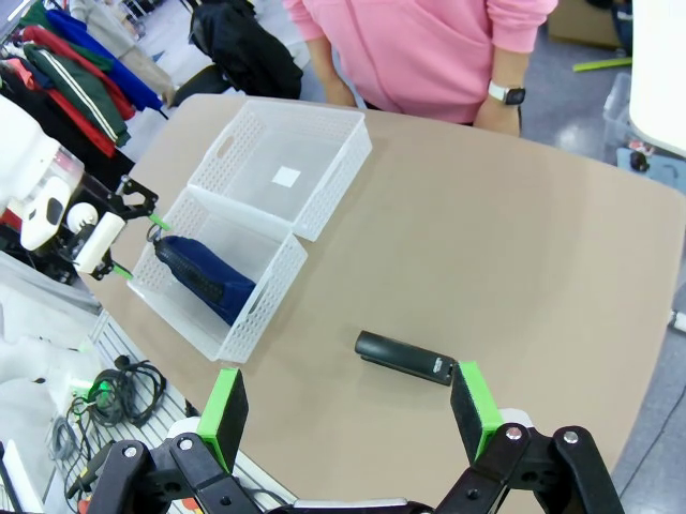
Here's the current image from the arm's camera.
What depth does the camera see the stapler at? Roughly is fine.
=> The depth is 0.4m.
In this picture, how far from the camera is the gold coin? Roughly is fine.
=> No gold coin in view, so I can't say.
